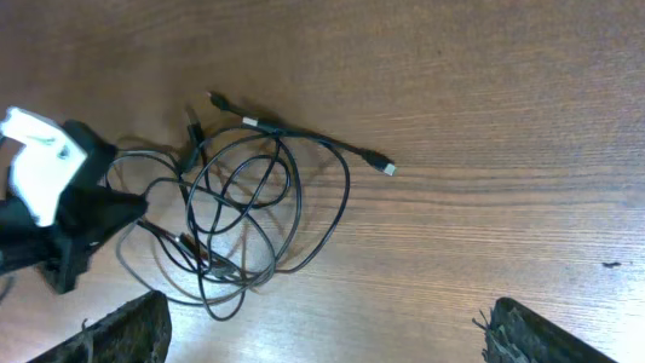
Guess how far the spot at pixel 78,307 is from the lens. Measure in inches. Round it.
23 inches
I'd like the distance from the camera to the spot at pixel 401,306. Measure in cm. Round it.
34 centimeters
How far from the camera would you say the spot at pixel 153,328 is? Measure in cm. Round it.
9 centimeters
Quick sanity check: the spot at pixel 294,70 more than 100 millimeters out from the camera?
yep
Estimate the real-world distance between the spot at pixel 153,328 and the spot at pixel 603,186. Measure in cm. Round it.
27 centimeters
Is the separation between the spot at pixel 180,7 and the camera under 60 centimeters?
yep
